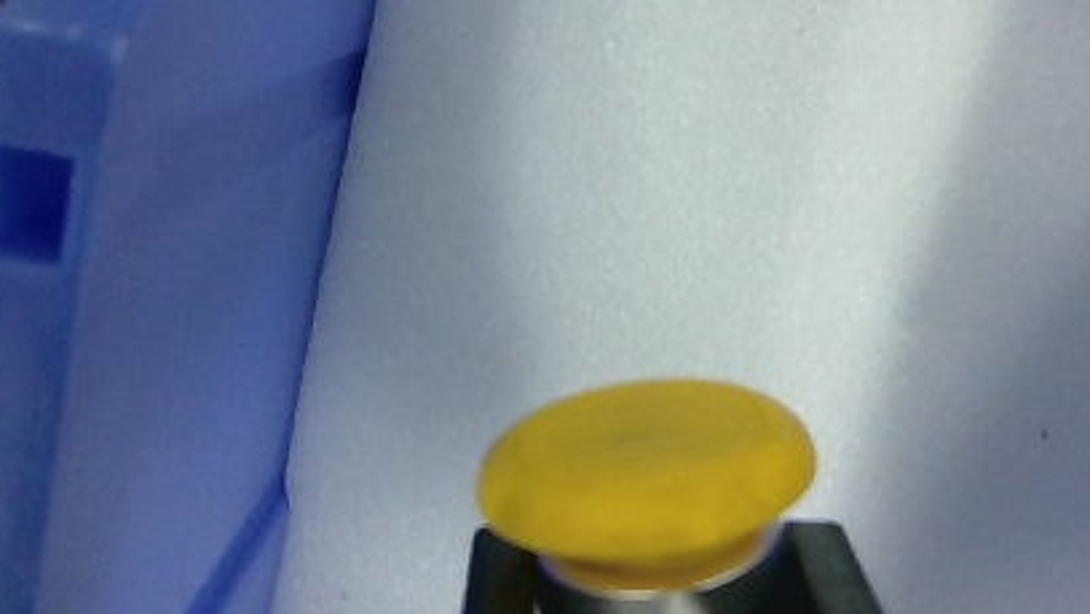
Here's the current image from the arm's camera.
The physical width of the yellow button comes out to 3.9 centimeters.
